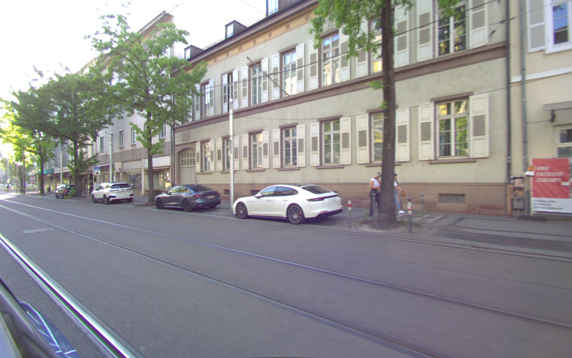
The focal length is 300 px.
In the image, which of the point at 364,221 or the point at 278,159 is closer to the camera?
the point at 364,221

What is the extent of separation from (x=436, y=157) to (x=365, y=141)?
3.21m

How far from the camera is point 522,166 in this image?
10.5 meters

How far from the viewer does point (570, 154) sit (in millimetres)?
9836

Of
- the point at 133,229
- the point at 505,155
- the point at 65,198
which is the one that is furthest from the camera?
the point at 65,198

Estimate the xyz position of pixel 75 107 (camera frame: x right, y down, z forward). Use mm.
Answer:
(-20737, -6866, 29973)

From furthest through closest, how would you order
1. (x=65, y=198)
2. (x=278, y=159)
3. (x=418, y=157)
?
(x=65, y=198) > (x=278, y=159) > (x=418, y=157)

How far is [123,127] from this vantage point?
34072mm

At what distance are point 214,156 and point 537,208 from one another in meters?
18.7

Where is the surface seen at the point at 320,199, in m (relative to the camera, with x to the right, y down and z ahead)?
(1.35, 0.73, 10.26)

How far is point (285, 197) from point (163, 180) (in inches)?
956

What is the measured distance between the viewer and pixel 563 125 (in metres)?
9.91

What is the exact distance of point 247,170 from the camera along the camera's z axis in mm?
20050

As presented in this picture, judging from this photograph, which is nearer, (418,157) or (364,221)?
(364,221)

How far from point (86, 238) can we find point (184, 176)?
1823 centimetres

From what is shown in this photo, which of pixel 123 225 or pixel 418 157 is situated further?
pixel 418 157

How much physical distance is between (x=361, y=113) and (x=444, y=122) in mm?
3631

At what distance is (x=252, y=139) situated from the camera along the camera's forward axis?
66.1 feet

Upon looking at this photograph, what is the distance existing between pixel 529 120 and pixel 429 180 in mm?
3863

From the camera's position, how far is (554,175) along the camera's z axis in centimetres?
967

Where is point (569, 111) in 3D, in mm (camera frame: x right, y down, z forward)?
(9411, -2098, 9707)

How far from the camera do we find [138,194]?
31.4 m

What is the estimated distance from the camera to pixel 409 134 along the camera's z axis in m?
12.9
